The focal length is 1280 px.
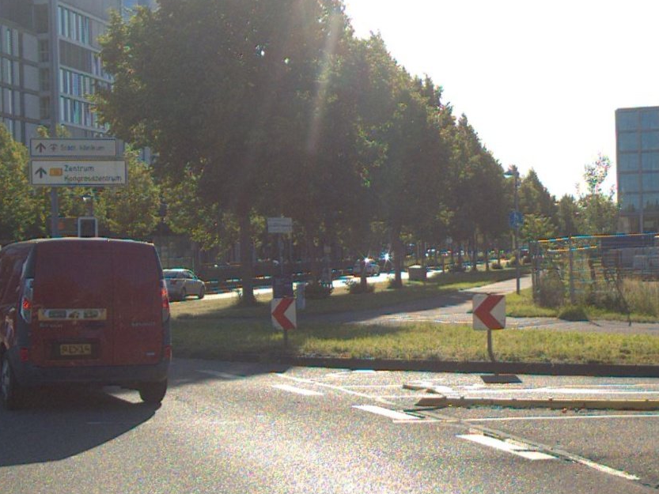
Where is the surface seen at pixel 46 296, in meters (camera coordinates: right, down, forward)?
(-2.86, 0.48, 13.09)

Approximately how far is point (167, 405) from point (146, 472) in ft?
14.5

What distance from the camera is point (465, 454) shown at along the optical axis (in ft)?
33.4

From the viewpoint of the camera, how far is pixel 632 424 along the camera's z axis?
38.5 ft

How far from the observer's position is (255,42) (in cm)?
4137

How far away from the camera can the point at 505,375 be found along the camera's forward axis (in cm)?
1770

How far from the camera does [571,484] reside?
871 cm

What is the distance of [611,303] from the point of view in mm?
31534

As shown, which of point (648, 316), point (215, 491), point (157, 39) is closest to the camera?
point (215, 491)

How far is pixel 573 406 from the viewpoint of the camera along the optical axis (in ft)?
43.4

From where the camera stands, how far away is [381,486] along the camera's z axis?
8.77 meters

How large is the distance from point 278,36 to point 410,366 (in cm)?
2371

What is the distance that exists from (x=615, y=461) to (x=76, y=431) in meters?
5.22

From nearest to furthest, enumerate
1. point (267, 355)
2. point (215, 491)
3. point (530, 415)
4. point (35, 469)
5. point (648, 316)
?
point (215, 491) < point (35, 469) < point (530, 415) < point (267, 355) < point (648, 316)

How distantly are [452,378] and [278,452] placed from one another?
7.25m

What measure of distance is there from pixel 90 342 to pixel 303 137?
28.8 metres

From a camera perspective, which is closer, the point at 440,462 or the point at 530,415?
the point at 440,462

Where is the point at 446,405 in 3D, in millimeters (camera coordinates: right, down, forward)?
(1278, 1646, 13834)

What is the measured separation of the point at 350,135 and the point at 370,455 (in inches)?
1393

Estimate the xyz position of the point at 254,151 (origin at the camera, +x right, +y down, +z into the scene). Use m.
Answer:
(-2.42, -2.97, 41.71)

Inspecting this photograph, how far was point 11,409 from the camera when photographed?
46.4 feet

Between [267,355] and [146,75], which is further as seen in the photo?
[146,75]

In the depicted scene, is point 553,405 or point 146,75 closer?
point 553,405
